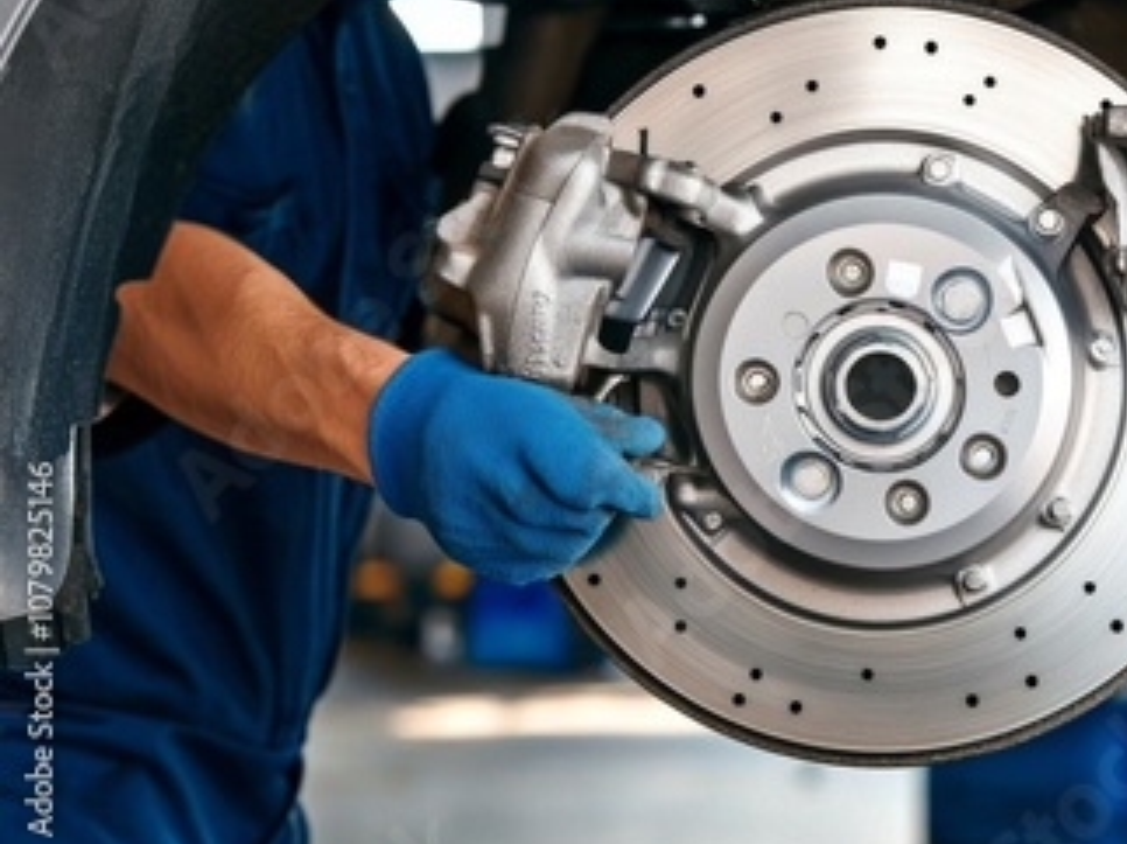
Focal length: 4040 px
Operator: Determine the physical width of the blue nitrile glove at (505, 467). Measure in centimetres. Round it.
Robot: roughly 9 centimetres
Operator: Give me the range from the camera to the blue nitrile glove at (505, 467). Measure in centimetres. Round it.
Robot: The camera is 185 centimetres from the blue nitrile glove at (505, 467).
